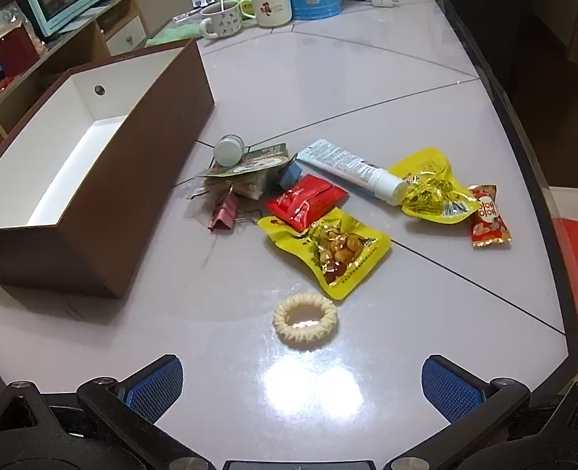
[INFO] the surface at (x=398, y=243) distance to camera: 348 mm
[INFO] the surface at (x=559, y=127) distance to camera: 1519 mm
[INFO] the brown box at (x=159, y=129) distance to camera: 397 mm
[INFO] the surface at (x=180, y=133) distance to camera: 450 mm
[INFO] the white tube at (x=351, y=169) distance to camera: 384 mm
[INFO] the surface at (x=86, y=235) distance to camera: 291 mm
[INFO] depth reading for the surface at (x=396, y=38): 630 mm
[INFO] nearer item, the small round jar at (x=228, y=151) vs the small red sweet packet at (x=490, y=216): The small red sweet packet
